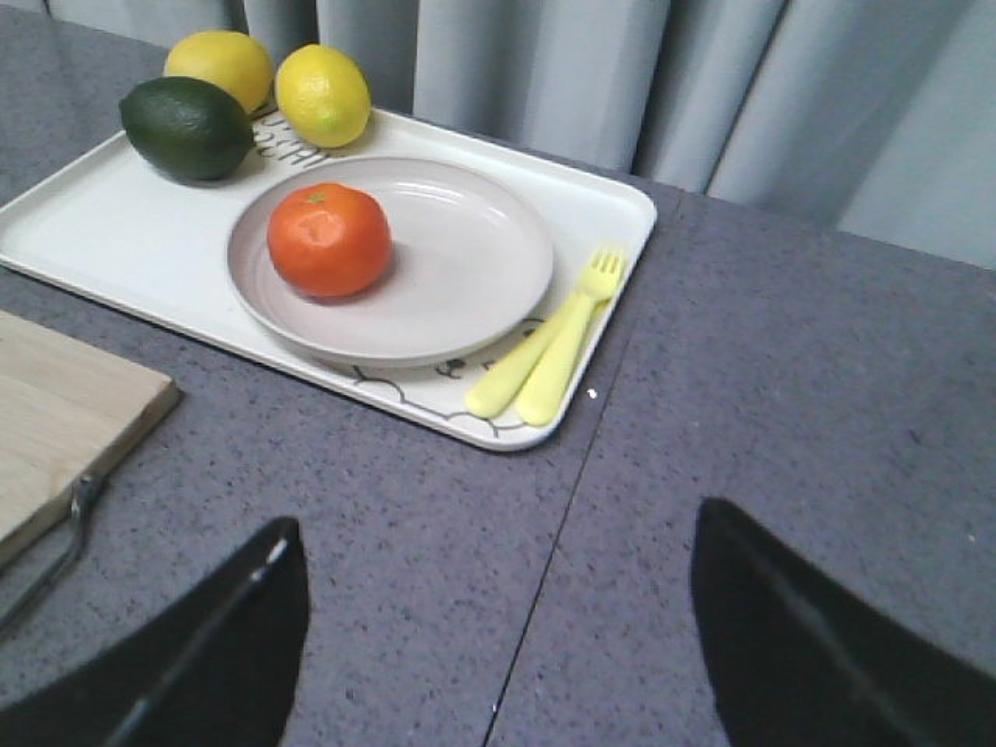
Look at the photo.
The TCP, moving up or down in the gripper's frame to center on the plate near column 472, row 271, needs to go 5.4 cm down.
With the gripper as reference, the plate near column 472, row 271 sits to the left.
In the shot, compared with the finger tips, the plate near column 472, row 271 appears higher.
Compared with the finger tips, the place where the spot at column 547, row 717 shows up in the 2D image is lower.
